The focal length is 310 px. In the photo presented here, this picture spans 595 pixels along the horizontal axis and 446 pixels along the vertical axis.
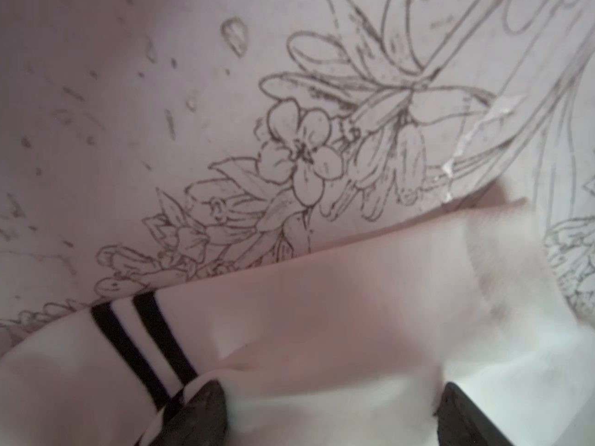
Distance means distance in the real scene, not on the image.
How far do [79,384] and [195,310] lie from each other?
0.143 feet

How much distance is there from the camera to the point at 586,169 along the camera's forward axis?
0.232 feet

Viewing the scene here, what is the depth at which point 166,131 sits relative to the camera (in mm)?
76

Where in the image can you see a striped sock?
(336, 317)

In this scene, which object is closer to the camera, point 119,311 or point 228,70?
point 228,70

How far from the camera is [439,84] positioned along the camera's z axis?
6.7 centimetres

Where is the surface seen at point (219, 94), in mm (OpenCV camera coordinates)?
(-17, -27, 72)

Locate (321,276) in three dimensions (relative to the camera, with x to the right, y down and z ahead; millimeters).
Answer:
(7, 14, 85)

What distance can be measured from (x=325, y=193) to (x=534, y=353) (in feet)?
0.26

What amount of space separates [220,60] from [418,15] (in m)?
0.04

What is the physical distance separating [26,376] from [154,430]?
39mm

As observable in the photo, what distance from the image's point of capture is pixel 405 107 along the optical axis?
0.07 m

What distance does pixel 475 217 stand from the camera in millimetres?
77

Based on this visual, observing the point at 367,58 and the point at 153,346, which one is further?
the point at 153,346

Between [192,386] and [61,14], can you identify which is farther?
[192,386]

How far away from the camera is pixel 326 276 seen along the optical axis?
85 mm

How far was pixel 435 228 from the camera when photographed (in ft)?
0.26

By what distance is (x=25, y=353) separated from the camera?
3.86 inches
